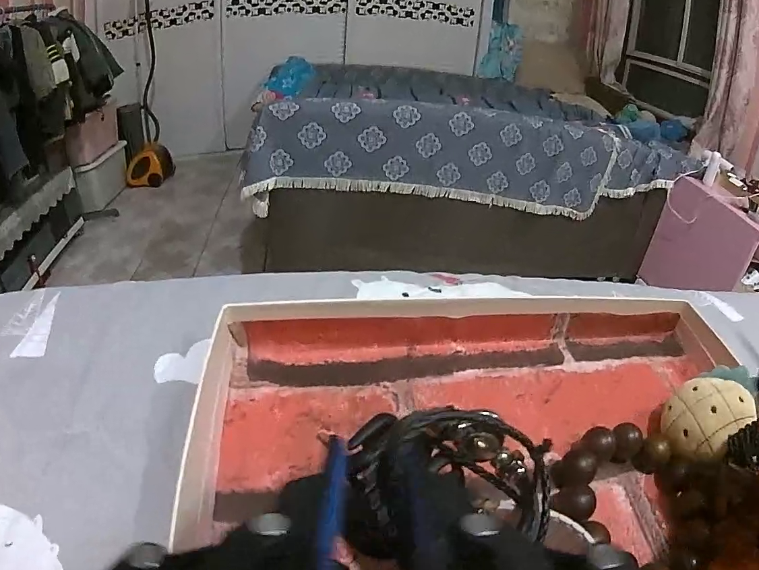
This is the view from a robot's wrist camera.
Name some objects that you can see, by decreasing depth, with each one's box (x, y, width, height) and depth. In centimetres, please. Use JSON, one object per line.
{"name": "bed", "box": [239, 65, 459, 215], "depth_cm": 118.8}
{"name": "beige woven ball", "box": [661, 377, 96, 84], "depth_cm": 16.1}

